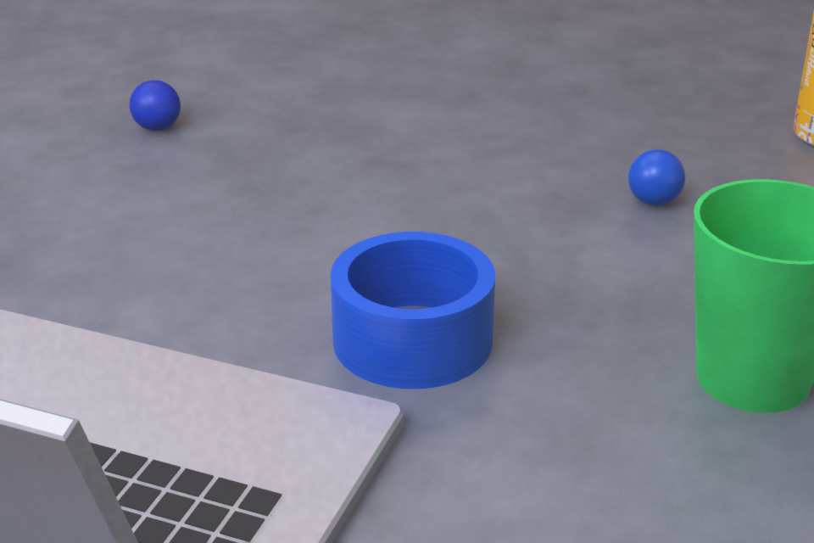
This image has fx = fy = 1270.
Q1. Give me the direct distance from the ball at (154, 105) to the cup at (755, 293). No need to be exact. Tell me briefly.
A1. 52 cm

Q2. Determine whether the cup at (755, 293) or the ball at (154, 105) is closer to the camera. Answer in a sentence.
A2. Pretty sure it's the cup.

Q3. Please tell me whether the spot at pixel (461, 355) or the spot at pixel (722, 105) is farther from the camera. Tell me briefly.
A3. Looks like the spot at pixel (722, 105).

Q4. From this vantage point, how far off is the spot at pixel (92, 400)? No need to be exact. Answer in a sentence.
A4. It's about 69 cm away.

Q5. Camera-wise, the spot at pixel (118, 459) or the spot at pixel (551, 265), which is closer? Answer in a sentence.
A5. It looks like the spot at pixel (118, 459) is nearer.

Q6. Checking: how far is the spot at pixel (18, 372) from my camera right now? No need to be exact. Answer in a sentence.
A6. It's roughly 71 cm from the lens.

Q7. Could you estimate how far the spot at pixel (678, 194) is from the camera? No need to be exact. Tell me briefly.
A7. Somewhere near 89 cm.

